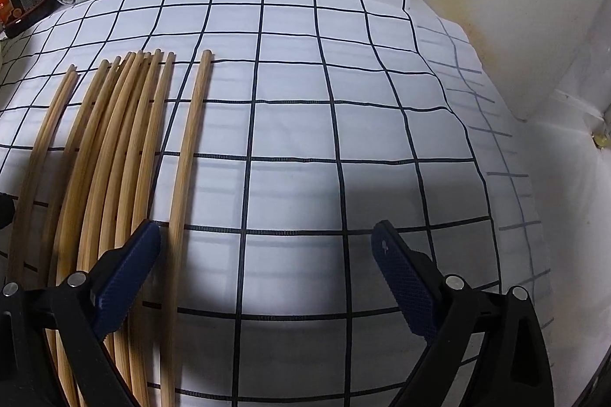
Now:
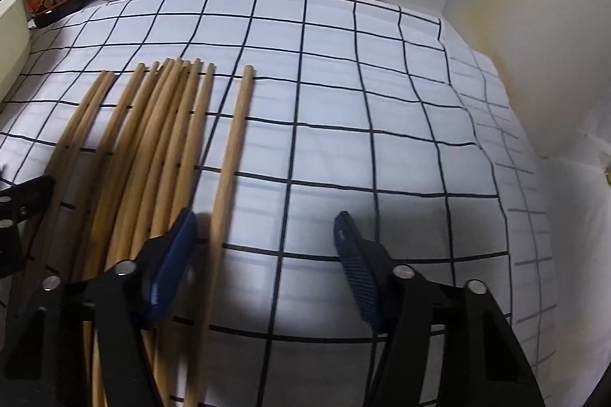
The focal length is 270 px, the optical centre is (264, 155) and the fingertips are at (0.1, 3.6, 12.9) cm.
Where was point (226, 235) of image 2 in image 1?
[188, 216]
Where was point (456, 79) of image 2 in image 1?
[424, 46]
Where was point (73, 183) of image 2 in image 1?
[44, 182]
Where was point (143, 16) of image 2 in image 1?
[107, 15]
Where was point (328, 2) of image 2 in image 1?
out of view
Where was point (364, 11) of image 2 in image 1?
out of view
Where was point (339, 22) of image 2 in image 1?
[298, 0]
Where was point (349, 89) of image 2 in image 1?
[309, 63]
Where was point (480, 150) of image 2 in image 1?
[452, 113]
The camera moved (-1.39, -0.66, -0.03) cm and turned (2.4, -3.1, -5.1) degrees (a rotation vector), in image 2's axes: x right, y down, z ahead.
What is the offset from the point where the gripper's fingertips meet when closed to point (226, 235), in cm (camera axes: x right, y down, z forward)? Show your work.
Same point in image 1: (188, 216)
Lens distortion: small
Corrected for the turn = (188, 216) rotated by (-2.4, 3.1, 5.1) degrees = (197, 221)
Shift in x = 197 - 226 = -29 px
Pixels from centre = 197 - 264 = -67 px
Depth = (focal length * move right - pixels from centre * move ahead) / shift = (270 * (-1.39) - (-67) * (-0.03)) / (-29) = (-375.3 - 2.01) / (-29) = -377.31 / (-29) = 13.0 cm
Right of the camera: about -1.9 cm
Down from the camera: about 4.0 cm
From the fingertips = (right, down, depth) - fingertips = (-1.9, 4.0, 13.0) - (0.1, 3.6, 12.9) = (-2.0, 0.4, 0.1) cm
If I closed now, would that point be between the fingertips? maybe
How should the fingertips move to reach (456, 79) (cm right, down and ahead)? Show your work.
Same point in image 1: (424, 46)
Lens distortion: too large to triangulate
Depth: about 19.8 cm
Right of the camera: about 18.0 cm
Down from the camera: about -7.2 cm
From the fingertips = (right, down, depth) - fingertips = (18.0, -7.2, 19.8) - (0.1, 3.6, 12.9) = (17.9, -10.8, 6.9) cm
If I closed now, would that point be between the fingertips? no
